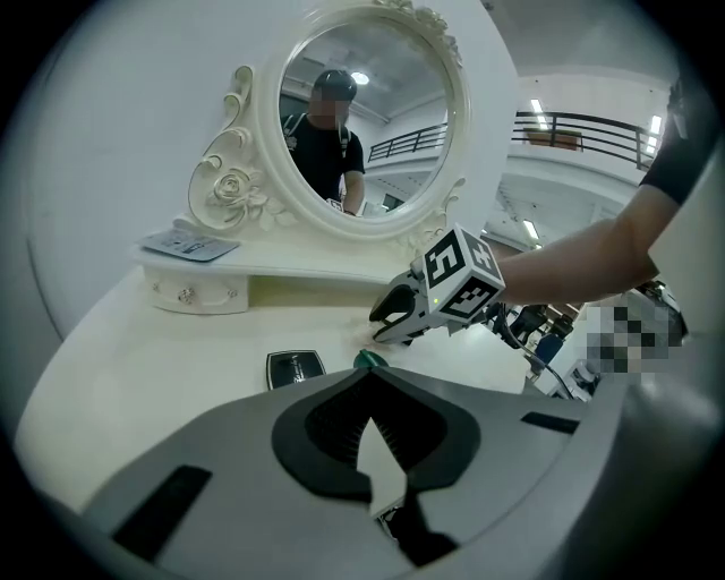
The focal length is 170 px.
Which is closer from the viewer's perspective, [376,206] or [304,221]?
[304,221]

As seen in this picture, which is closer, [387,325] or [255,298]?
[387,325]

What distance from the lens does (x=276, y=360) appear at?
0.180m

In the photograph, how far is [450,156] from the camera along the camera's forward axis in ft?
1.328

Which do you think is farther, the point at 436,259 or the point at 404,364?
the point at 404,364

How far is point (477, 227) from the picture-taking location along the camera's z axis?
0.635 metres

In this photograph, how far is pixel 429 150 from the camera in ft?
11.154

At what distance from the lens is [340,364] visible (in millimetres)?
231

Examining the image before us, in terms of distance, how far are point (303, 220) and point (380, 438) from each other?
378mm

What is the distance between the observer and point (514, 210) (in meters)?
2.927

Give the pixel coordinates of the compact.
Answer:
[295, 367]

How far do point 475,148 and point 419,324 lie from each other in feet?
2.071

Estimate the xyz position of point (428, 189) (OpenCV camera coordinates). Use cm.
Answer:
(18.6, -27.8, 43.4)

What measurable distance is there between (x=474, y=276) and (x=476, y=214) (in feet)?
2.081

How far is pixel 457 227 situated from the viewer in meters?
0.163

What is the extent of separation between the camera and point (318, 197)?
312 millimetres

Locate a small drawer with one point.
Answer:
[198,295]

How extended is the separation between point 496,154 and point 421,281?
2.543 feet

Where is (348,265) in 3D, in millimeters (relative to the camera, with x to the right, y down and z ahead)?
(-32, -46, 361)
